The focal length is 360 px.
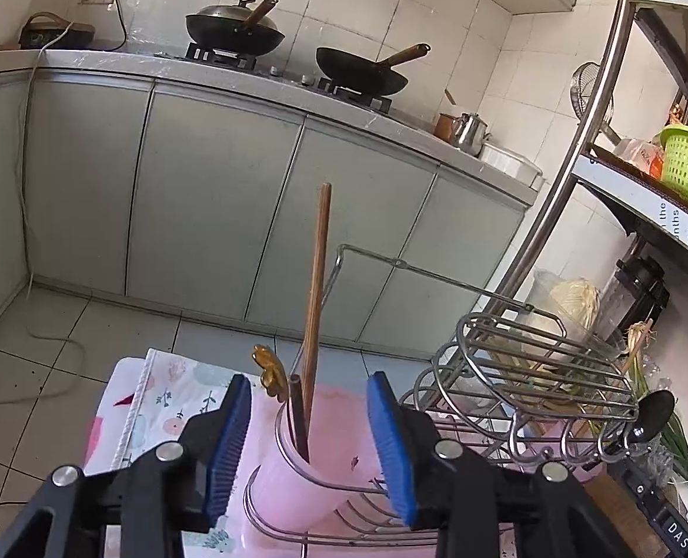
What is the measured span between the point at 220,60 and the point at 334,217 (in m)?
0.638

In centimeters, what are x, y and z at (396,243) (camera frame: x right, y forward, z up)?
(15.7, 108.2, 10.7)

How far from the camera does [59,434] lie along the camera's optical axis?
58.7cm

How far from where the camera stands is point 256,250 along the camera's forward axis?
100.8cm

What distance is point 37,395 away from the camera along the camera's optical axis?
0.632 m

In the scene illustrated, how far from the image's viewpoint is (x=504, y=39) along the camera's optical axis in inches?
50.36

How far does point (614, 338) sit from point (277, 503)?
66.6 cm

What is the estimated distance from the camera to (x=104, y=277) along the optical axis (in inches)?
37.16

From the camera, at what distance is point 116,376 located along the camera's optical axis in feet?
1.017

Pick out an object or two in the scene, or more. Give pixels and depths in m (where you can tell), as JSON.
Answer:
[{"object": "wire dish rack", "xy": [520, 392]}, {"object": "wooden chopstick", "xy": [317, 298]}, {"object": "dark utensil handle", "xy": [298, 419], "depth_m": 0.158}, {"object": "pink cup", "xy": [314, 457], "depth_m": 0.163}]

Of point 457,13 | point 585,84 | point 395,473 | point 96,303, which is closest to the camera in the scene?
point 395,473

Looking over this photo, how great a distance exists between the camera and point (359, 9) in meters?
1.145

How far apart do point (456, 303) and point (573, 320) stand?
75.1 cm

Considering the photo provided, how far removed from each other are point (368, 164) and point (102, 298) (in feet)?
3.037

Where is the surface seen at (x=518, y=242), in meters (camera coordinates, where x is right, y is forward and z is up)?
(0.595, 1.131, 0.126)

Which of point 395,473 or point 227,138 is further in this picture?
point 227,138

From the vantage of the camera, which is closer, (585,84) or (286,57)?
(585,84)

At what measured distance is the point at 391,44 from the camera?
124.7 centimetres
